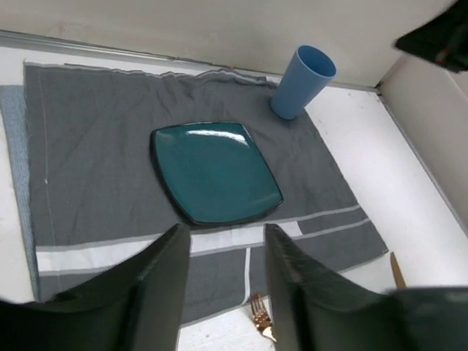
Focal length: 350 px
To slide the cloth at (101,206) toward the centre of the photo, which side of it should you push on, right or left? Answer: left
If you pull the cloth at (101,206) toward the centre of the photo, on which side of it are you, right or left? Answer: right
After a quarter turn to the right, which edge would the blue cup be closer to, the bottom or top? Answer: bottom
